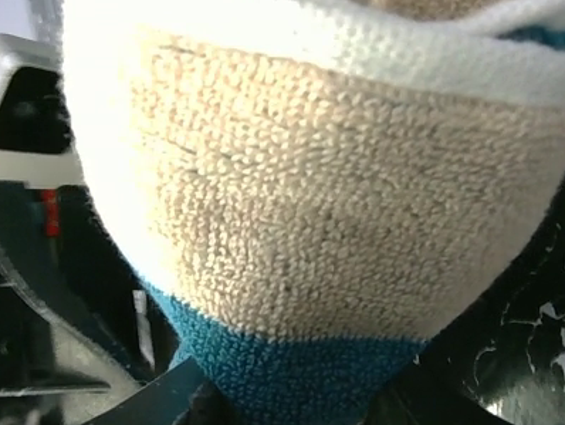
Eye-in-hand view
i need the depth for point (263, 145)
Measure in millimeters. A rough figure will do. 70
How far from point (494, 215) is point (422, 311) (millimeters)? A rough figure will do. 20
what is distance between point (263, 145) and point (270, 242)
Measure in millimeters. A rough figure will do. 14
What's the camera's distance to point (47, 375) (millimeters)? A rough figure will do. 201
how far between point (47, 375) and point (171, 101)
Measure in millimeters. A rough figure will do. 166
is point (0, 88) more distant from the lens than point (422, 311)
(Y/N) Y
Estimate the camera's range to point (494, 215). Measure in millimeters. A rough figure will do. 76
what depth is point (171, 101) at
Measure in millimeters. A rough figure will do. 71
